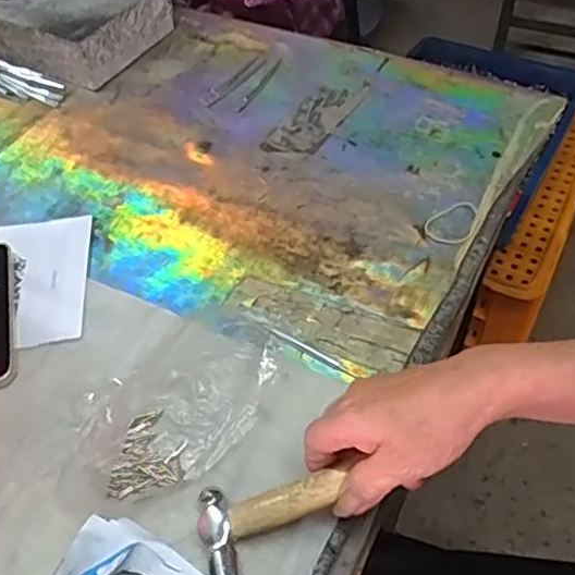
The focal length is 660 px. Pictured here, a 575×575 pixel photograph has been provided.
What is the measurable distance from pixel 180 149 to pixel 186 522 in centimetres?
37.6

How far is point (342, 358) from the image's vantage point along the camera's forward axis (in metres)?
0.498

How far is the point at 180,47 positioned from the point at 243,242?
337 millimetres

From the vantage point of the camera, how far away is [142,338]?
0.511 meters

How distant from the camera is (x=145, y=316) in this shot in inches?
20.61

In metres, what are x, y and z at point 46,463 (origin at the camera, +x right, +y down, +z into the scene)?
(-0.166, 0.121, 0.449)

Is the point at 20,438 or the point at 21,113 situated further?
the point at 21,113

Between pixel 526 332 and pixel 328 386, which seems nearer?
pixel 328 386

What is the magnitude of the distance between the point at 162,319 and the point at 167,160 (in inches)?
7.75

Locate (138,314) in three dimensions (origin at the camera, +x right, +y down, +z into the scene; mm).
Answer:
(-120, 21, 525)

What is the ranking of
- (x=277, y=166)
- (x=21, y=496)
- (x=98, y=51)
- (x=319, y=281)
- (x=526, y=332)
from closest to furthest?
1. (x=21, y=496)
2. (x=319, y=281)
3. (x=277, y=166)
4. (x=98, y=51)
5. (x=526, y=332)

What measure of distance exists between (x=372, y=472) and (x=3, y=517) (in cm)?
24.3

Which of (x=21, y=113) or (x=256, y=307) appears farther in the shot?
(x=21, y=113)

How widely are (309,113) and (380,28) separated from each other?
1036mm

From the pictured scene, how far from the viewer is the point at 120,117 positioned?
2.266 feet

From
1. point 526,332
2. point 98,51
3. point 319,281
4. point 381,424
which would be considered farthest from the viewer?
point 526,332

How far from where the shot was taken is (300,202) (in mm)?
606

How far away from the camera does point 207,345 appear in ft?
1.649

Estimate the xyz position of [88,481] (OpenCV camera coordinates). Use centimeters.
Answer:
(-13.3, 13.0, 43.8)

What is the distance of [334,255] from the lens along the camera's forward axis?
0.561 meters

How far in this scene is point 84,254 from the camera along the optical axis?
567mm

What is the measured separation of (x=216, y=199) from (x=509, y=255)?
0.483 meters

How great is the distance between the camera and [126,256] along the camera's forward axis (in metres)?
0.567
